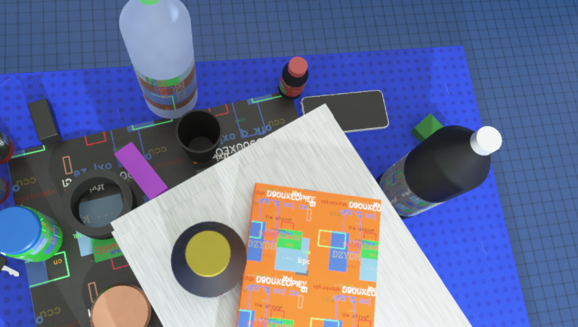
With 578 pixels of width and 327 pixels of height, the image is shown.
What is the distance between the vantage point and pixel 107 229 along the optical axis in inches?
29.43

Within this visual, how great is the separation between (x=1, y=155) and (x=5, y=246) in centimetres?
17.3

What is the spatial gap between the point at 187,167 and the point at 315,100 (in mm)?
248

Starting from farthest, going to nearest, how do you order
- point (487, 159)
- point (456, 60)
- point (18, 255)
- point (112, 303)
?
point (456, 60) > point (112, 303) > point (18, 255) > point (487, 159)

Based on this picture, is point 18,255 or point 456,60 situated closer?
point 18,255

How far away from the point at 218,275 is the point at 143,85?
0.46 metres

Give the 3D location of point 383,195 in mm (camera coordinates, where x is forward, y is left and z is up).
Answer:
(528, -97, -33)

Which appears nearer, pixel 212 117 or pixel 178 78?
pixel 178 78

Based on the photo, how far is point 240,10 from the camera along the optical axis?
1.87 m

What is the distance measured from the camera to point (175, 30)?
0.62 metres

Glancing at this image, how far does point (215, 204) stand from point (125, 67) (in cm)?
46.7

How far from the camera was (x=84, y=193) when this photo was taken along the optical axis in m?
0.80

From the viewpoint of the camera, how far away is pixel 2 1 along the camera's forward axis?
1755 millimetres

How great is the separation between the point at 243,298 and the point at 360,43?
5.166 feet

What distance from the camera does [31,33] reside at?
1740 millimetres

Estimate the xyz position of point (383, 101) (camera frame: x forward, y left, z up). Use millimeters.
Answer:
(908, -168, 111)

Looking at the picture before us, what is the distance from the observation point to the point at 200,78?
88.2 centimetres

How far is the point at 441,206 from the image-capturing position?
879 millimetres

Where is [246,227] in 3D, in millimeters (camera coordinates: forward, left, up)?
(500, 42, -63)

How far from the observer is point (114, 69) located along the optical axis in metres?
0.87

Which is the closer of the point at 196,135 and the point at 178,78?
the point at 178,78

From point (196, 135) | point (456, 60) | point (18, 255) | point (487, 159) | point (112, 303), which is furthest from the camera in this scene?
point (456, 60)

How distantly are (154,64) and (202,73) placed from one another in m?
0.23
